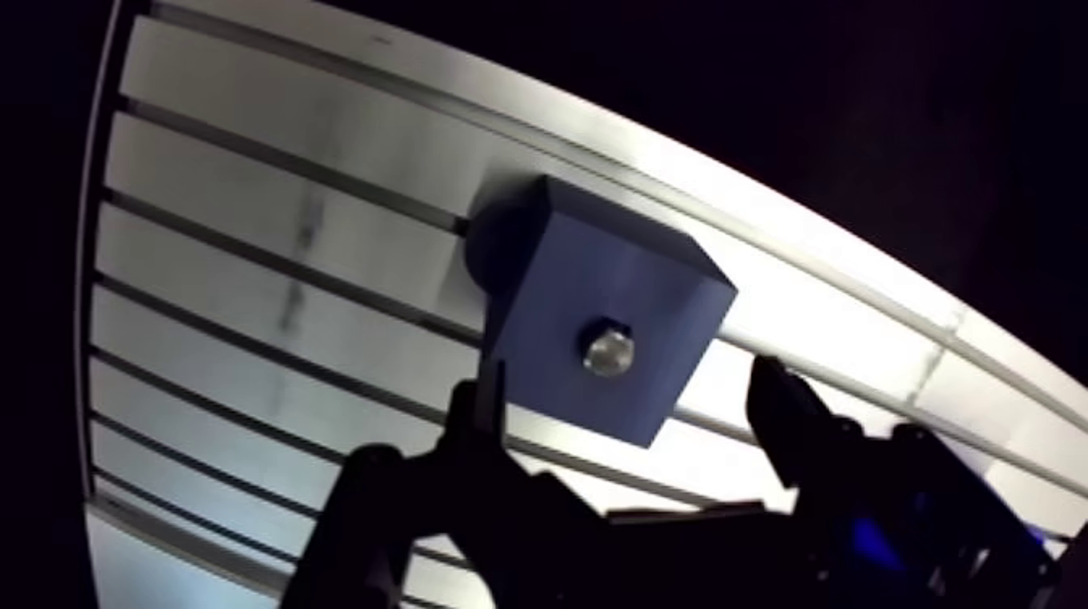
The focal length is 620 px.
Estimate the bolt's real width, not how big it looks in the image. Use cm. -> 1.8 cm
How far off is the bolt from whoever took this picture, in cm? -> 21.8 cm
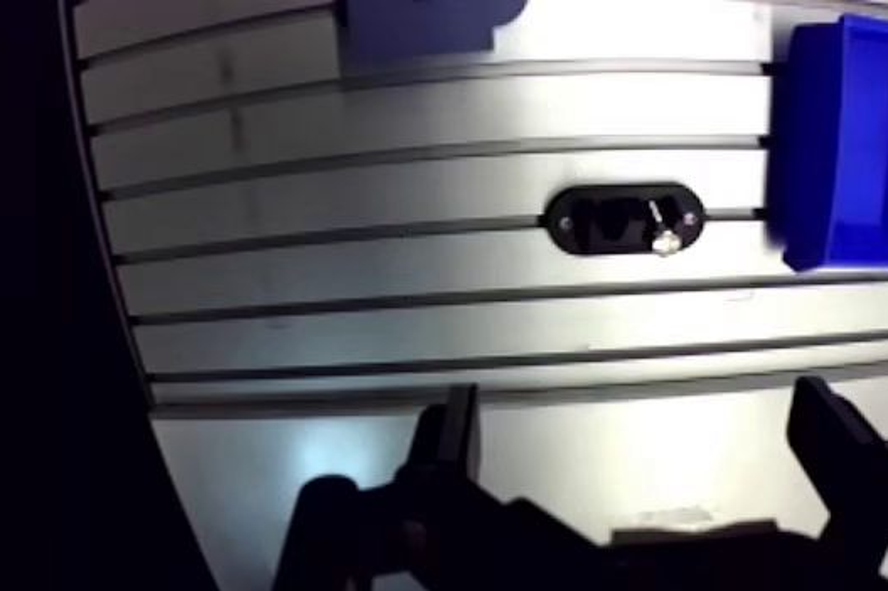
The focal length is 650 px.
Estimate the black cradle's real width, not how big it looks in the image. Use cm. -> 4.5 cm
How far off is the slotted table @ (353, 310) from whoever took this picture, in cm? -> 44.0 cm
